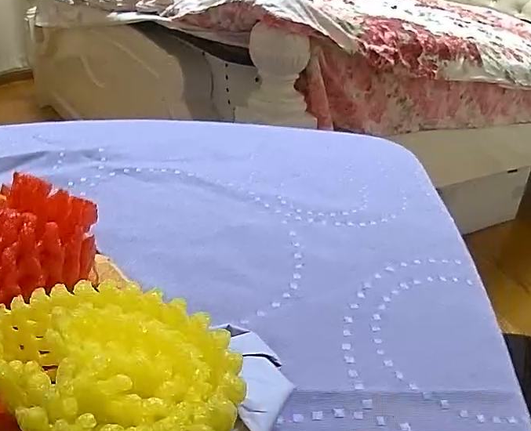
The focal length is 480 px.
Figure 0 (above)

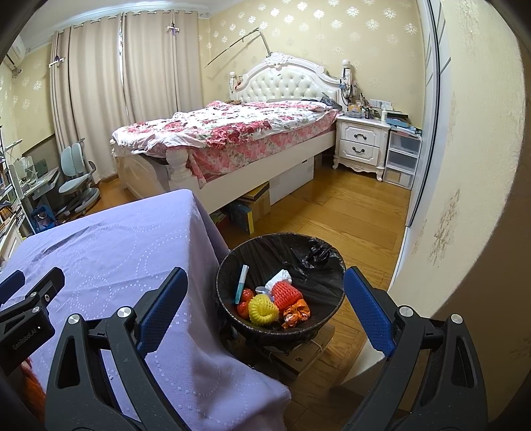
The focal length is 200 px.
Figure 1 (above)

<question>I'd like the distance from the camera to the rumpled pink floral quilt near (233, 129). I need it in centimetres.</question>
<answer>94.0 cm</answer>
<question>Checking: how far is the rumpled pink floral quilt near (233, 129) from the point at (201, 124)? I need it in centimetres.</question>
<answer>25.6 cm</answer>
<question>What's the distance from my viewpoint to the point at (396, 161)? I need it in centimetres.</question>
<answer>160.9 cm</answer>
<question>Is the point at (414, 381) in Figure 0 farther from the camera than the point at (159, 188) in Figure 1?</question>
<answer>no</answer>
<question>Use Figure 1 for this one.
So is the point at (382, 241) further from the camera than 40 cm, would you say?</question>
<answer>yes</answer>
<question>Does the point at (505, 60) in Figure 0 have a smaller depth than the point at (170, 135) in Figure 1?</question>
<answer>no</answer>
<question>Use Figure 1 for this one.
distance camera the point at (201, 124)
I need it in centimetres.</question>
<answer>105.6 cm</answer>
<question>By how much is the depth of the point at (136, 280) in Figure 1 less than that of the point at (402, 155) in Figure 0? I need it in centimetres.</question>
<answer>13.4 cm</answer>
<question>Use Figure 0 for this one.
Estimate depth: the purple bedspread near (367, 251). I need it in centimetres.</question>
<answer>25.5 cm</answer>
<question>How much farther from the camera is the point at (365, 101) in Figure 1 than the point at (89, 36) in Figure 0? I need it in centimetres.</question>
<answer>35.7 cm</answer>
